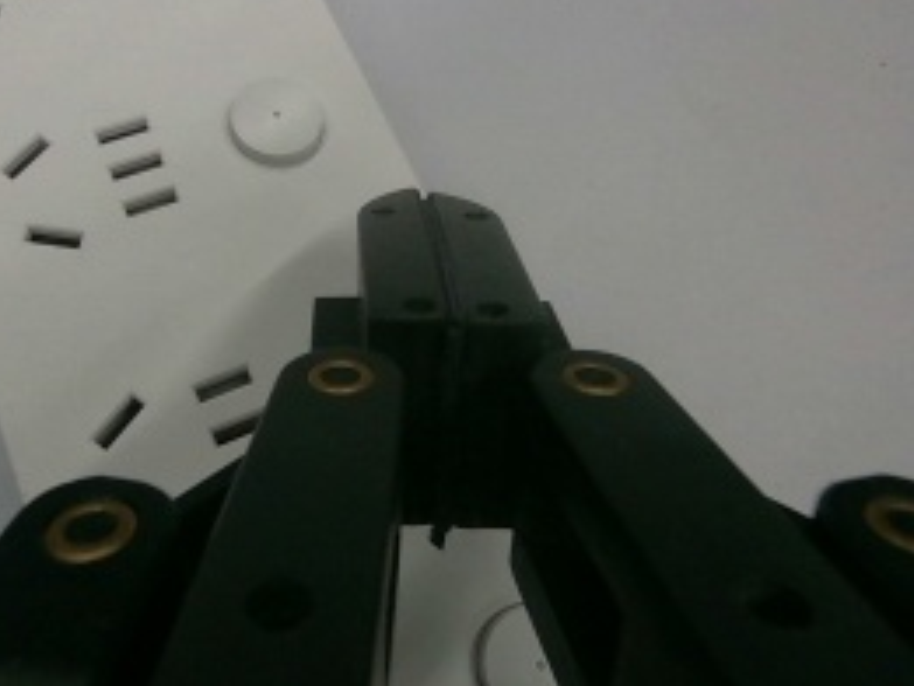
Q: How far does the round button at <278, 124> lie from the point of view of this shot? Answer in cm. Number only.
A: 11.8
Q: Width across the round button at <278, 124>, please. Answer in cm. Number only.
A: 1.5
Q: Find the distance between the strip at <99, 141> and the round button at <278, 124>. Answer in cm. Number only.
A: 2.7
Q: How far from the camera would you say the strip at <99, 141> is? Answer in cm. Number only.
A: 11.4
